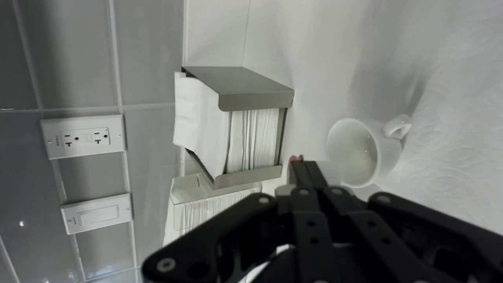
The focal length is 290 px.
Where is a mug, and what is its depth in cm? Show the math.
Position in the image: (364, 146)
Edges: (367, 118), (371, 183)
Apparent size = √((371 − 367)² + (183 − 118)²) = 65 px
Real size ≈ 5.3 cm
Distance = focal length × real size ÷ apparent size = 290 × 5.3 ÷ 65 = 23.6 cm
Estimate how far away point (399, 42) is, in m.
0.25
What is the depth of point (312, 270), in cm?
7.5
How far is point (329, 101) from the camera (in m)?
0.33
